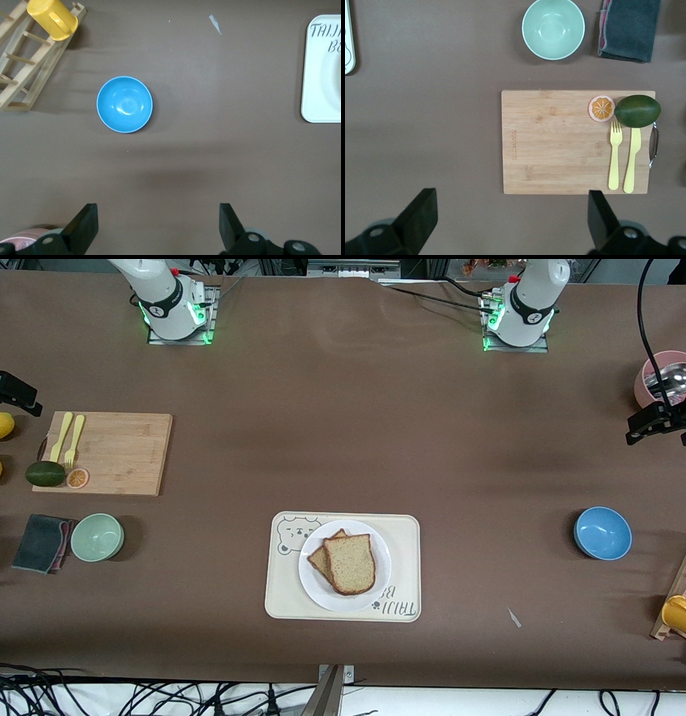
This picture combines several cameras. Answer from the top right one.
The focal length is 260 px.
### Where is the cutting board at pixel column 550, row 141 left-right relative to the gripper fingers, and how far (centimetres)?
right by 6 centimetres

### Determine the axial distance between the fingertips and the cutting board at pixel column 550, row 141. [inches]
16 inches

